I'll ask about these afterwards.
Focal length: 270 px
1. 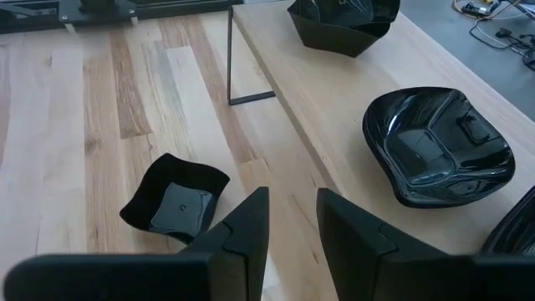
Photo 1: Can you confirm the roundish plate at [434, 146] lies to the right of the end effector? yes
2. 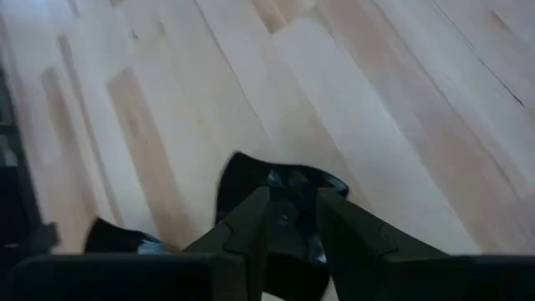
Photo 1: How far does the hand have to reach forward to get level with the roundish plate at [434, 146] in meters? 0.069 m
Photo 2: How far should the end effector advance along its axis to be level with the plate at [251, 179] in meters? 0.076 m
